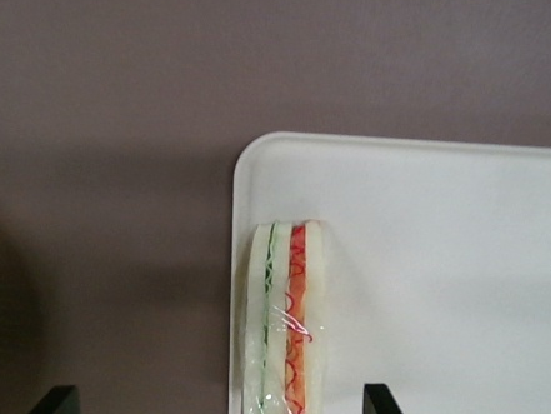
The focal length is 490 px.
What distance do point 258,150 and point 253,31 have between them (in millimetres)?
78

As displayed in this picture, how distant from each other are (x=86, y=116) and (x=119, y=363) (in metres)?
0.197

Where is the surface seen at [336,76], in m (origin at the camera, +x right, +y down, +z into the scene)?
(0.041, -0.086, 0.327)

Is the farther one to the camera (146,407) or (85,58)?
(146,407)

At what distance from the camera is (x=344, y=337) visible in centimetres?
36.6

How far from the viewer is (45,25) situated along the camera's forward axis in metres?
0.337

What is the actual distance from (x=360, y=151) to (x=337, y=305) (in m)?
0.116

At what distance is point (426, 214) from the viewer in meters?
0.340

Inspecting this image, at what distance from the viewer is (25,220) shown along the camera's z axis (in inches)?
14.59

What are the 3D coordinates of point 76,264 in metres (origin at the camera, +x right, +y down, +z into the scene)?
(-0.154, 0.045, 0.375)

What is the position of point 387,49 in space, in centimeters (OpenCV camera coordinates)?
(7.4, -10.3, 32.0)

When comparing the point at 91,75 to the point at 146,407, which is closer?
the point at 91,75

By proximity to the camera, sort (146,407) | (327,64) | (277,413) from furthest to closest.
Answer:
1. (146,407)
2. (327,64)
3. (277,413)

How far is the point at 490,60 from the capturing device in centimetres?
31.6

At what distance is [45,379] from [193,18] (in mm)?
312

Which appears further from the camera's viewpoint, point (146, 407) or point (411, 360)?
point (146, 407)

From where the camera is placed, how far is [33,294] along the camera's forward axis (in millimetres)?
384

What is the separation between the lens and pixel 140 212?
1.186 ft

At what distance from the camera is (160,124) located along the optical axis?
1.133 ft

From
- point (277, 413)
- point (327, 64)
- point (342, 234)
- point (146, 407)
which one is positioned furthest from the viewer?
point (146, 407)

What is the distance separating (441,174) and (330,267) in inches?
4.01

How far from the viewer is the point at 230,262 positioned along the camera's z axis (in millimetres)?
364

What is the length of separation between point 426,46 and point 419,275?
0.517 ft
